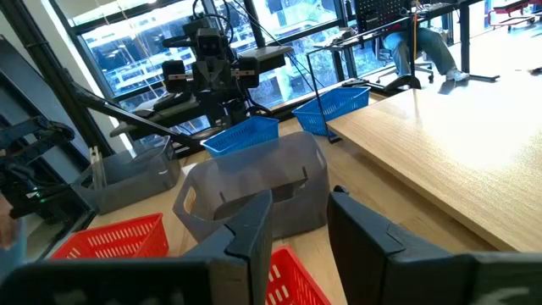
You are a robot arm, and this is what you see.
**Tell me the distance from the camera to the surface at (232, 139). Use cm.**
In camera coordinates, the surface at (232, 139) has a depth of 64.3 centimetres.

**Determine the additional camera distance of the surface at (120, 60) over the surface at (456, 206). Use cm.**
Taking the surface at (456, 206) as the reference, the surface at (120, 60) is farther away by 297.2 centimetres.

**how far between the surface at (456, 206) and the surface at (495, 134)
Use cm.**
distance from the surface at (456, 206) to the surface at (495, 134) is roughly 15.4 centimetres

